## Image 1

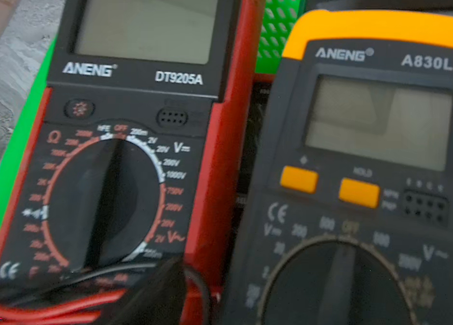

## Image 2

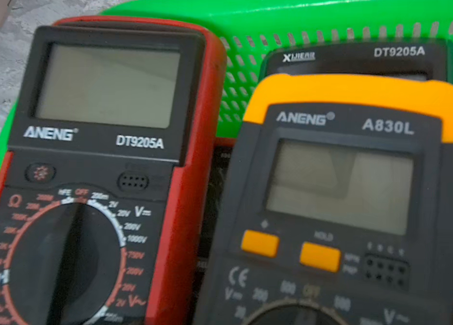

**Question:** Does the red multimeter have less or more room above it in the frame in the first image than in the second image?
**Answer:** less

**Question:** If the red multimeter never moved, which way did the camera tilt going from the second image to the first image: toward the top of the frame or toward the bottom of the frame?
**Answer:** toward the bottom of the frame

